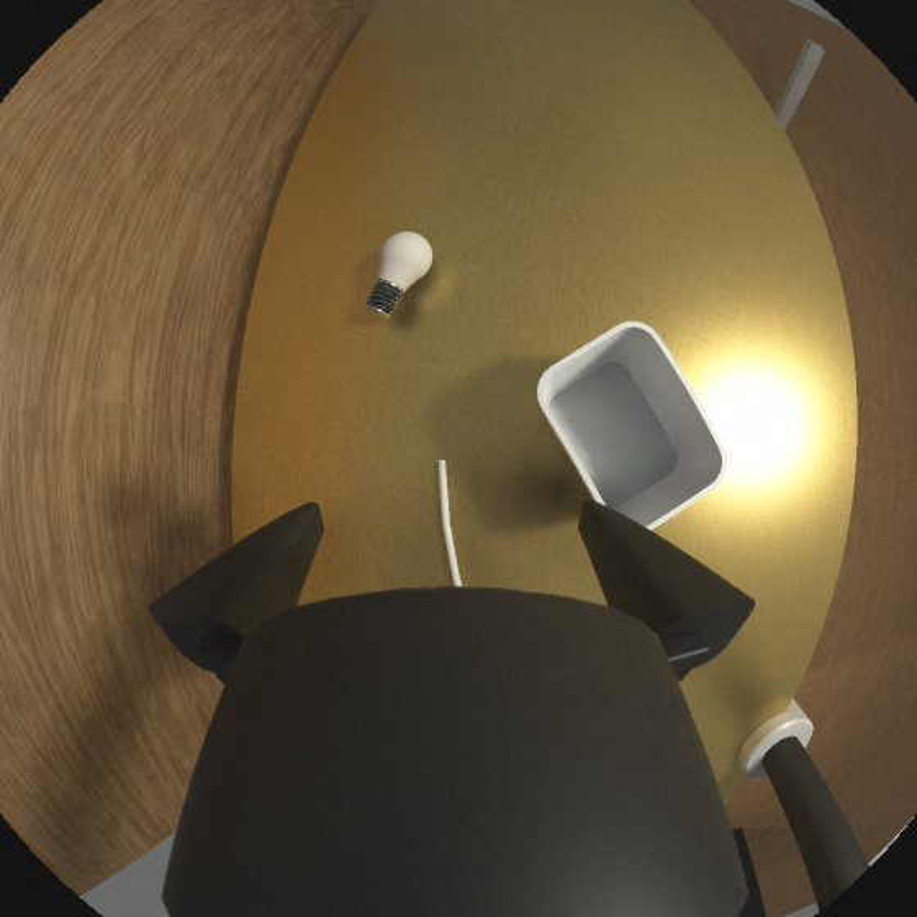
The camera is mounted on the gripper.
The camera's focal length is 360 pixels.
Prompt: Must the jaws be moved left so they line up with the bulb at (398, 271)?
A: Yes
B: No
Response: A: Yes

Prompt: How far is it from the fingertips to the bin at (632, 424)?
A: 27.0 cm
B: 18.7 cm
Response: B: 18.7 cm

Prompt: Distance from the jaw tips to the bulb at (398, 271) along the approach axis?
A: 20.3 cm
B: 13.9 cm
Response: A: 20.3 cm

